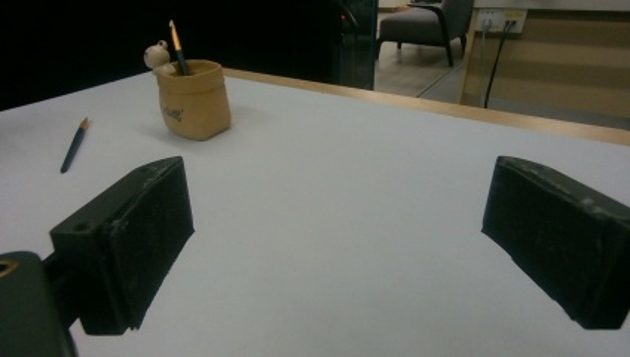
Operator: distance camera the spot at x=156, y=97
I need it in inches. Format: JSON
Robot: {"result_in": 20.8}
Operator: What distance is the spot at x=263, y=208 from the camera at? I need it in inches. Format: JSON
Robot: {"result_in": 10.6}
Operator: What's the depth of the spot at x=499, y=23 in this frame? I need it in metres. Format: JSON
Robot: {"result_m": 1.283}
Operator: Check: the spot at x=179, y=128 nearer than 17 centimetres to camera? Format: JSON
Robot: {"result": false}
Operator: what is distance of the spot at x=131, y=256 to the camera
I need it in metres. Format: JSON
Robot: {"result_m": 0.067}
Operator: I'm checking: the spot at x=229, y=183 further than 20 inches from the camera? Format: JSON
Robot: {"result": false}
